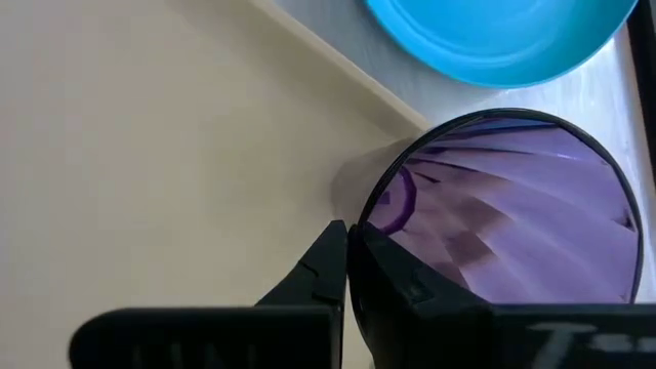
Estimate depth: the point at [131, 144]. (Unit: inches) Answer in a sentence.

From the lens, the point at [131, 144] is about 9.7 in away.

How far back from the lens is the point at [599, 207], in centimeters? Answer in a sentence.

Seen from the camera, the point at [599, 207] lies at a depth of 12.9 cm.

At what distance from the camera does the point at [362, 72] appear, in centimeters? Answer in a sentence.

The camera sees the point at [362, 72] at a depth of 25.4 cm.

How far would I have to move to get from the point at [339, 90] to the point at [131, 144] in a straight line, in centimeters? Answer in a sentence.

The distance of the point at [339, 90] from the point at [131, 144] is about 16.1 cm.

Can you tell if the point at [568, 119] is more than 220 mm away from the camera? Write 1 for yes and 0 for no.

1

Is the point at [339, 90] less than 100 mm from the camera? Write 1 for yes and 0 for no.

0

